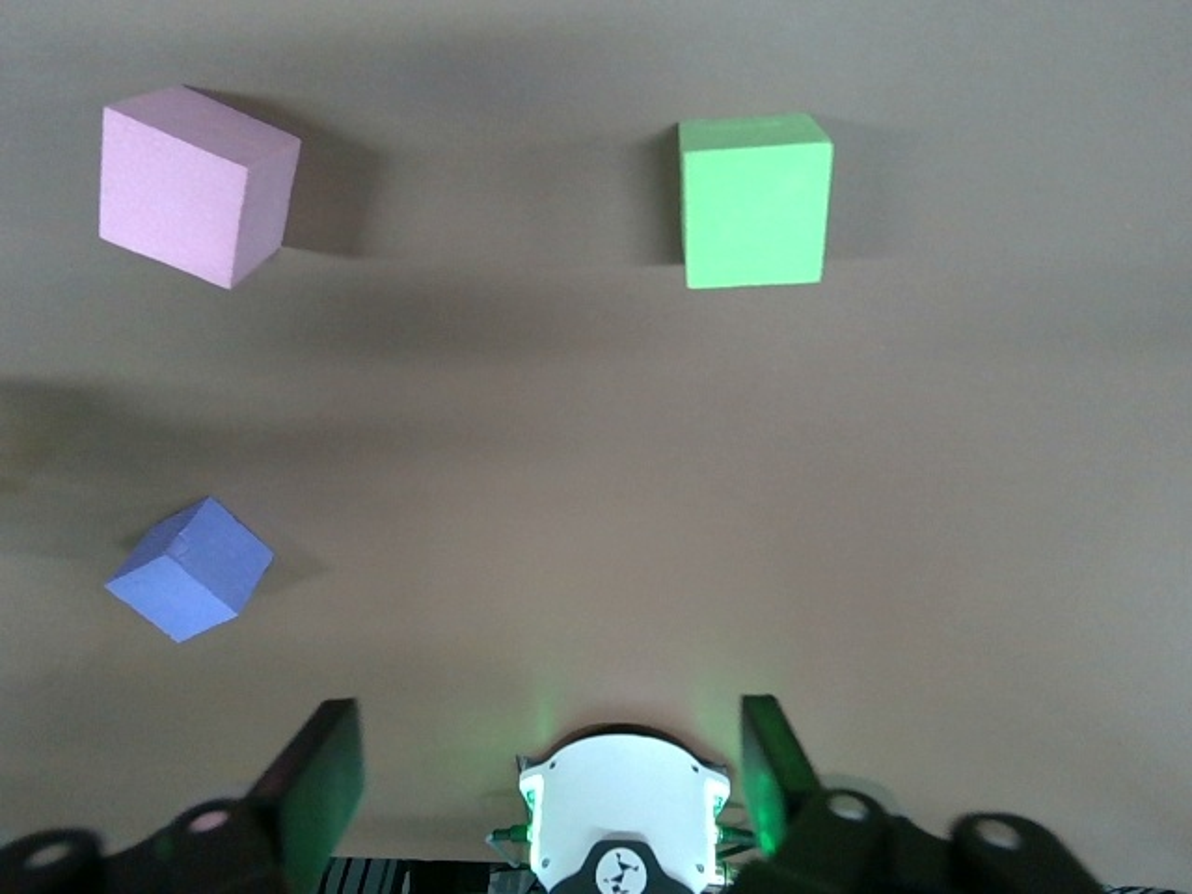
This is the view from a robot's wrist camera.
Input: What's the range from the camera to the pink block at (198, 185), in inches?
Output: About 12.1 in
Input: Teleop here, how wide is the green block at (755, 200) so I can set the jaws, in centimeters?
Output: About 6.2 cm
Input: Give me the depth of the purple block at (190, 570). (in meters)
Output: About 0.449 m
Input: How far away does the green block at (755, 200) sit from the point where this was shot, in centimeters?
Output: About 30.3 cm
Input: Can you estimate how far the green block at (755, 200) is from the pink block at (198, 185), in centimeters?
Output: About 23.8 cm
